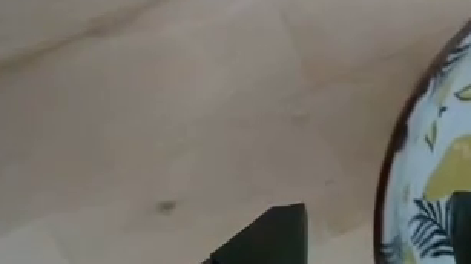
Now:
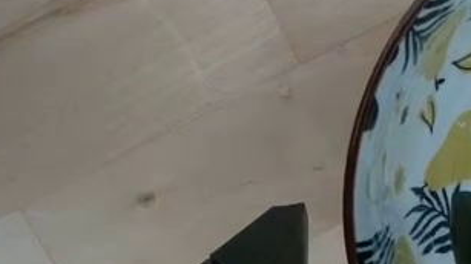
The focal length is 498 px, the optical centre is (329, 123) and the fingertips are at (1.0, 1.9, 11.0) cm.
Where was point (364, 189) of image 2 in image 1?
[392, 203]
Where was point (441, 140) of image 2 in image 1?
[438, 159]
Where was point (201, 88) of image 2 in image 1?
[223, 108]
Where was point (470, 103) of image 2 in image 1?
[465, 128]
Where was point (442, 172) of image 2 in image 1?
[438, 187]
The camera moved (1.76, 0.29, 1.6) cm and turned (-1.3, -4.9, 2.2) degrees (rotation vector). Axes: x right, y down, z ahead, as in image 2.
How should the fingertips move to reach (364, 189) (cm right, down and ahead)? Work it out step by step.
In image 1: (392, 203)
Lens distortion: small
With the camera's turn undone = (392, 203) rotated by (1.3, 4.9, -2.2) degrees = (438, 189)
Shift in x = 438 - 364 = 74 px
Pixels from centre = 438 - 329 = 109 px
Depth = (focal length * move right - pixels from centre * move ahead) / shift = (498 * 1.76 - 109 * 1.6) / 74 = (876.48 - 174.4) / 74 = 702.08 / 74 = 9.5 cm
Right of the camera = (x - centre x) * depth / focal length = (364 - 329) * 9.5 / 498 = 0.7 cm
Down from the camera = (y - centre y) * depth / focal length = (189 - 123) * 9.5 / 498 = 1.3 cm
From the fingertips = (right, down, depth) - fingertips = (0.7, 1.3, 9.5) - (1.0, 1.9, 11.0) = (-0.3, -0.6, -1.5) cm
Between the fingers? maybe
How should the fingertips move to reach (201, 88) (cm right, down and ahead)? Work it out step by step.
In image 1: (223, 108)
Lens distortion: small
With the camera's turn undone = (223, 108) rotated by (1.3, 4.9, -2.2) degrees = (266, 100)
Shift in x = 266 - 201 = 65 px
Pixels from centre = 266 - 329 = -63 px
Depth = (focal length * move right - pixels from centre * move ahead) / shift = (498 * 1.76 - (-63) * 1.6) / 65 = (876.48 - (-100.8)) / 65 = 977.28 / 65 = 15.0 cm
Right of the camera = (x - centre x) * depth / focal length = (201 - 329) * 15.0 / 498 = -3.9 cm
Down from the camera = (y - centre y) * depth / focal length = (88 - 123) * 15.0 / 498 = -1.1 cm
From the fingertips = (right, down, depth) - fingertips = (-3.9, -1.1, 15.0) - (1.0, 1.9, 11.0) = (-4.9, -3.0, 4.0) cm
Between the fingers? no
